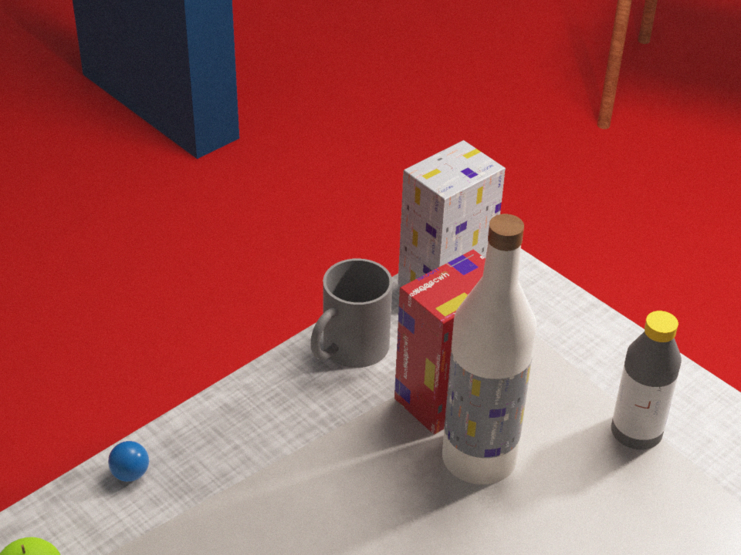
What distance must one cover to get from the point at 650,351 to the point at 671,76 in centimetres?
185.1

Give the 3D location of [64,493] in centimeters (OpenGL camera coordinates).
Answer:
(-29.9, -21.2, -128.2)

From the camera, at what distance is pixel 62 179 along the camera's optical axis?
2.648 m

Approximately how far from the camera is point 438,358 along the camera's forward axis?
127.6 cm

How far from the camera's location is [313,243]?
8.256ft

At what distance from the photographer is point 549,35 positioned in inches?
122.49

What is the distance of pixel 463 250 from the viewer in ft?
4.771

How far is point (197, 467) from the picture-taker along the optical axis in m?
1.311

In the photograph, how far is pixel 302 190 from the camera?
263.9 cm

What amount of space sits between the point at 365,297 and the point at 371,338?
0.215 feet

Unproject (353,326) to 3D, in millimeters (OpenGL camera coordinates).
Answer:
(-17, -52, -1380)

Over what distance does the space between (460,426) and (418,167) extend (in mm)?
309

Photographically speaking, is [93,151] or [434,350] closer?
[434,350]

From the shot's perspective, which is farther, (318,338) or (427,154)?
(427,154)

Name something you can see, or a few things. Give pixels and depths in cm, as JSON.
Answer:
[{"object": "bottle", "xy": [647, 384], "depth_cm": 127.6}, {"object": "box", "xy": [447, 209], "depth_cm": 139.0}]

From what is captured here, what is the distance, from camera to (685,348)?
2321 mm

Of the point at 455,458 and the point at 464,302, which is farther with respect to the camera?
the point at 455,458

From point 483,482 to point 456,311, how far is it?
19.5cm
